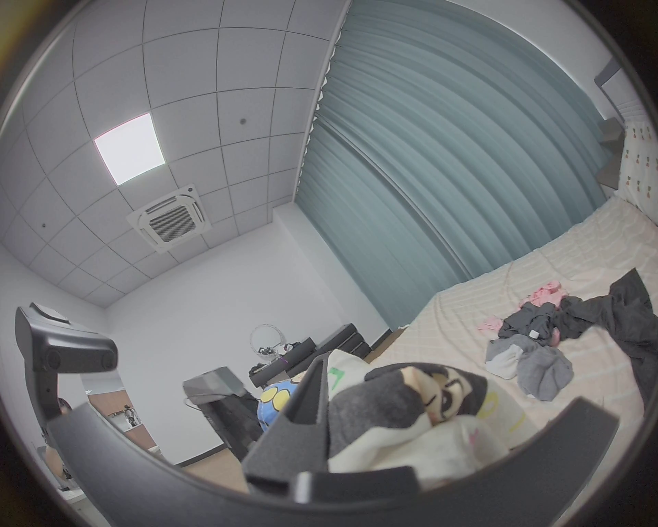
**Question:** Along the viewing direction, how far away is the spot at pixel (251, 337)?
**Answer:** Around 8.1 feet.

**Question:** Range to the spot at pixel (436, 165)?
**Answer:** I'd say 3.9 feet.

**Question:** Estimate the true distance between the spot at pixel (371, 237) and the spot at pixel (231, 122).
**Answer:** Best guess: 6.8 feet.

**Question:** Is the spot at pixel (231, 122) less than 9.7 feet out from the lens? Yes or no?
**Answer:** Yes

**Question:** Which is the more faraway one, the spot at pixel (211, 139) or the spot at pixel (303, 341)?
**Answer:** Probably the spot at pixel (303, 341).

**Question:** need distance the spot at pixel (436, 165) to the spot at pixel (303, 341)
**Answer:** I get 8.3 feet.

